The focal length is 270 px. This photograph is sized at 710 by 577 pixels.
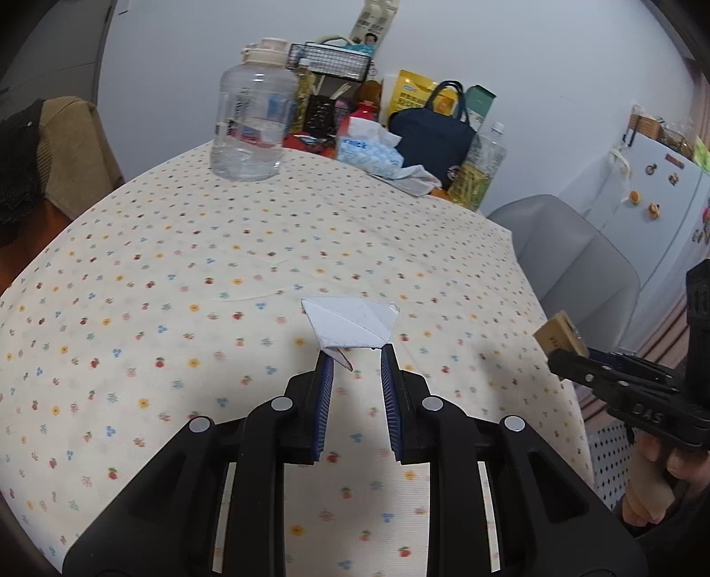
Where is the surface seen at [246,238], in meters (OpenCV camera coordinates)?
(-0.113, -0.048, 0.270)

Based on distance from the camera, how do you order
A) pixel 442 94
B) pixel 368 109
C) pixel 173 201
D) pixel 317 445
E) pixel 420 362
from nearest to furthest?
pixel 317 445, pixel 420 362, pixel 173 201, pixel 368 109, pixel 442 94

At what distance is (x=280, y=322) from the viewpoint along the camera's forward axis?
20.7 centimetres

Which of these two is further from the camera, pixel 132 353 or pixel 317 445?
pixel 132 353

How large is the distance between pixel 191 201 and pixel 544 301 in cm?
75.5

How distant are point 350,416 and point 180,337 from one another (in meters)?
0.133

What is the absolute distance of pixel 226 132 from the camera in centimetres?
32.1

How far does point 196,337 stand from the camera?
172 mm

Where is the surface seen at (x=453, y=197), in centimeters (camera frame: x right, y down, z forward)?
(24.0, -21.1, 60.8)

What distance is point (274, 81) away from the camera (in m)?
0.290

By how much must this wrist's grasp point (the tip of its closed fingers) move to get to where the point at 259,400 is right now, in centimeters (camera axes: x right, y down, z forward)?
(-6.0, 3.9, 2.5)

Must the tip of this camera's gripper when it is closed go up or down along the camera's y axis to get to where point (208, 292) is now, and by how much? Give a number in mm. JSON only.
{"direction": "up", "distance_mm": 28}

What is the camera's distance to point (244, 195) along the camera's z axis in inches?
13.23

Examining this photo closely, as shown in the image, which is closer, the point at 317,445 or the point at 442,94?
the point at 317,445

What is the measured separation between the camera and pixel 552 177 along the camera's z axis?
87.4 centimetres

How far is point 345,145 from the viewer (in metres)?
0.504

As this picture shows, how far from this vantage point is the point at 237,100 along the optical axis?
0.290 meters

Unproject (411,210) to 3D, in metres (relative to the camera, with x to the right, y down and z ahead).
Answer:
(0.100, -0.129, 0.461)

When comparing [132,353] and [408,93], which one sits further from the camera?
[408,93]

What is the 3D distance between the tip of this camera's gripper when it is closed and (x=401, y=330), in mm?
117

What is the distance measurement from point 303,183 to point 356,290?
9.18 inches

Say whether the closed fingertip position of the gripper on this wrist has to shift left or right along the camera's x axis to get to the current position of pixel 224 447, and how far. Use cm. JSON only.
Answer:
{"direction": "left", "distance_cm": 3.7}

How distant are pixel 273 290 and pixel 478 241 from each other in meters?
0.390

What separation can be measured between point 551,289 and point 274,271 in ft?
2.133

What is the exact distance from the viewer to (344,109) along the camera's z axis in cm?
73.4

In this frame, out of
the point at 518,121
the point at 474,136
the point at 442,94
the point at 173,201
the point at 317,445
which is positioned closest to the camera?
the point at 317,445

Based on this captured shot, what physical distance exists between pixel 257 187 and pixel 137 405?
1.072 feet
